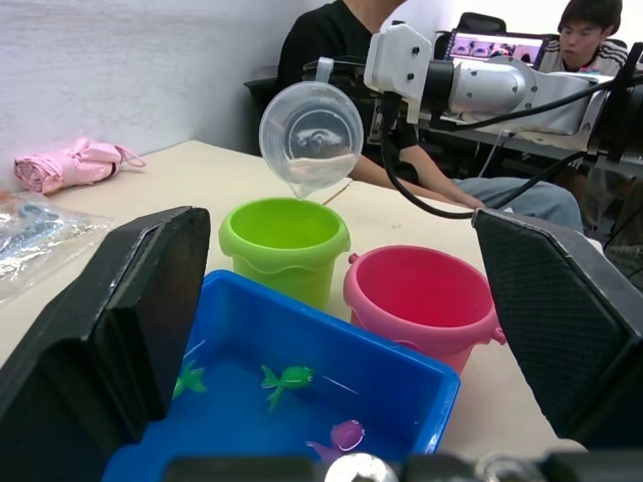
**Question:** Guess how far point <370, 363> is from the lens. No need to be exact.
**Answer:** 27 centimeters

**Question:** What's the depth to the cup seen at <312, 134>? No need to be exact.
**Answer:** 37 centimeters

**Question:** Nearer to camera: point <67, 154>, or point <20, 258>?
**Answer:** Point <20, 258>

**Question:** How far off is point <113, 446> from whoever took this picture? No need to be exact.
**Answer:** 6 centimeters

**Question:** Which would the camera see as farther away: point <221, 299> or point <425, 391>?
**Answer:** Point <221, 299>

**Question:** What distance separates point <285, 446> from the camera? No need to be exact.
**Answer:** 26 centimeters

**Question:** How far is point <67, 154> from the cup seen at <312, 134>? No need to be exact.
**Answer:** 47 centimeters

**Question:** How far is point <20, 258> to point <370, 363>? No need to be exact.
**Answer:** 40 centimeters

